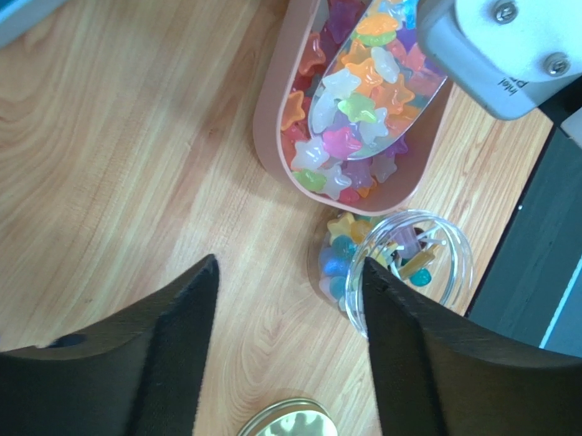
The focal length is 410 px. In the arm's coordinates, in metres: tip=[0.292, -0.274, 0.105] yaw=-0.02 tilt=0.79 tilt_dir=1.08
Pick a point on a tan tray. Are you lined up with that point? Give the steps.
Tan tray: at (392, 192)
Spot straight below the gripper: (221, 219)
Offset right in the picture ≈ 0.103 m
Offset up in the picture ≈ 0.014 m
Picture right, in the arm's axes = (cos(yaw), sin(yaw)) = (cos(-0.02), sin(-0.02)) = (1.000, -0.020)
Picture up, in the arm's axes = (-sin(yaw), cos(yaw)) = (0.020, 1.000)
Move = offset right × picture right + offset up × picture up = 0.103 × (1.000, -0.020) + 0.014 × (0.020, 1.000) = (0.103, 0.012) m
Goal = tip + move = (0.292, -0.274) + (0.103, 0.012) = (0.395, -0.262) m
Length of the move = √(0.103² + 0.012²) = 0.104 m
Lined up (within 0.02 m)? 0.104 ≥ 0.02, so no
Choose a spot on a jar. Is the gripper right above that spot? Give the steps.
Jar: at (412, 240)
Spot straight below the gripper: (221, 219)
Offset right in the picture ≈ 0.109 m
Offset up in the picture ≈ -0.015 m
Picture right, in the arm's axes = (cos(yaw), sin(yaw)) = (cos(-0.02), sin(-0.02)) = (1.000, -0.020)
Picture up, in the arm's axes = (-sin(yaw), cos(yaw)) = (0.020, 1.000)
Move = offset right × picture right + offset up × picture up = 0.109 × (1.000, -0.020) + (-0.015) × (0.020, 1.000) = (0.109, -0.017) m
Goal = tip + move = (0.292, -0.274) + (0.109, -0.017) = (0.401, -0.291) m
Length of the move = √(0.109² + (-0.017)²) = 0.110 m
Lined up (within 0.02 m)? 0.110 ≥ 0.02, so no
